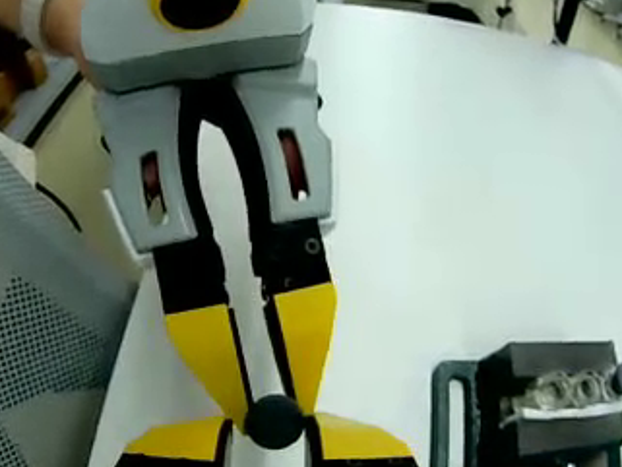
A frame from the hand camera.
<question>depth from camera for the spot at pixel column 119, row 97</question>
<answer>about 0.129 meters</answer>
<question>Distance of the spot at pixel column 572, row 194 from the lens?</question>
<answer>about 0.324 meters</answer>
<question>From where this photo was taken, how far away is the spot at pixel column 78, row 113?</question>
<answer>about 1.548 meters</answer>
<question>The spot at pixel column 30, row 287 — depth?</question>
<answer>about 0.194 meters</answer>
